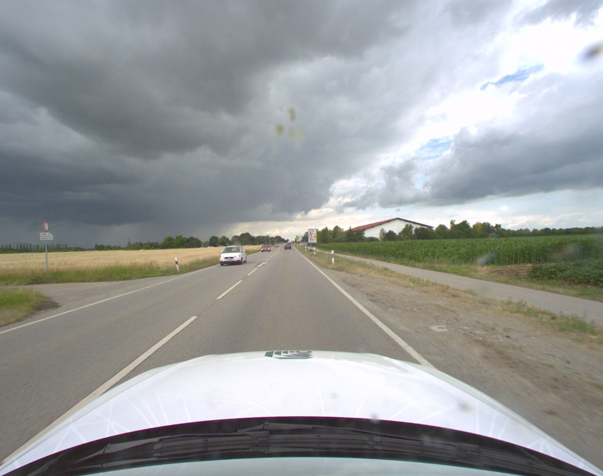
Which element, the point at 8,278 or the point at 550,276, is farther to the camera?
the point at 8,278

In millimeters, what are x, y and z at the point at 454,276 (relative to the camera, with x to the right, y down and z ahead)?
(6723, 1705, 13264)

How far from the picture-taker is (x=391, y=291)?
8.51m

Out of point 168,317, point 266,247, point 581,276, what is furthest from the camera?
point 266,247

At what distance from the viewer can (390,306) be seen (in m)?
6.96

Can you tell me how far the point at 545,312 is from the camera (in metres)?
6.09

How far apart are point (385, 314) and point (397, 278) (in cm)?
536

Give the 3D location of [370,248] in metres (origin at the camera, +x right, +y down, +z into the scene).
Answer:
(7.69, 1.16, 33.40)

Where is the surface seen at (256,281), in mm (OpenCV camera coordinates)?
(-1851, 1716, 11509)

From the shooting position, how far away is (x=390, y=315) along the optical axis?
6.07 meters

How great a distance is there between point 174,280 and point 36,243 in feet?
27.3

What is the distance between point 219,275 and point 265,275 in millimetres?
2482

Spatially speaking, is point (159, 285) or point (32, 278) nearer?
point (159, 285)

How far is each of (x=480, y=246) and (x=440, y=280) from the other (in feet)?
36.8

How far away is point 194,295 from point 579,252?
21.4m

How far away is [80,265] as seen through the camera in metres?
17.3

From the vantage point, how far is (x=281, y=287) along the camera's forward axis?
9889mm

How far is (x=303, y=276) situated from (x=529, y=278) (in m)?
8.81

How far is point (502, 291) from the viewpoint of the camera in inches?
365

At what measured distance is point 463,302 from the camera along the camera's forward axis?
709 centimetres

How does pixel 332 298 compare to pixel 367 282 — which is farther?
pixel 367 282

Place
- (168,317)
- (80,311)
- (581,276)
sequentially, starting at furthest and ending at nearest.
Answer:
(581,276)
(80,311)
(168,317)

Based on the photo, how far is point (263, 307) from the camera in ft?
22.4
